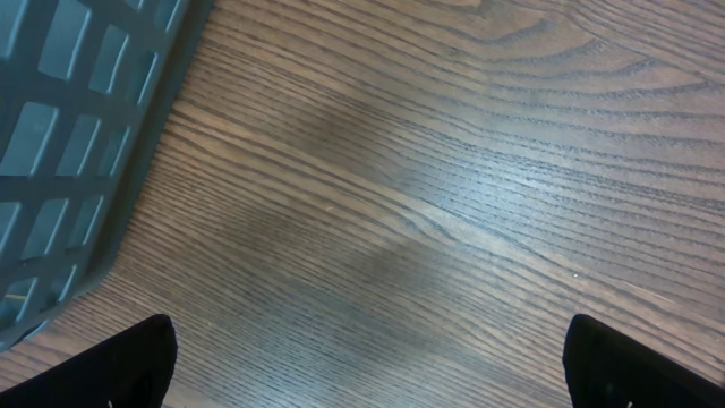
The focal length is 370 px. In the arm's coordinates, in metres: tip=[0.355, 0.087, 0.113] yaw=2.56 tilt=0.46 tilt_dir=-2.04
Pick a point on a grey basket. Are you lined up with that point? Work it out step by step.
Grey basket: at (96, 52)
Spot straight below the gripper: (374, 263)
Error right in the image ≈ -0.103 m
Error up in the image ≈ 0.091 m
Image right, in the arm's axes = (cos(yaw), sin(yaw)) = (cos(2.56), sin(2.56)) = (-0.836, 0.549)
Image up, in the arm's axes = (-sin(yaw), cos(yaw)) = (-0.549, -0.836)
Move = error right × image right + error up × image up = -0.103 × (-0.836, 0.549) + 0.091 × (-0.549, -0.836) = (0.036, -0.133) m
New position = tip + move = (0.355, 0.087) + (0.036, -0.133) = (0.391, -0.046) m
Length of the move = √(0.036² + (-0.133)²) = 0.138 m
Lined up (within 0.02 m)? 0.138 ≥ 0.02, so no
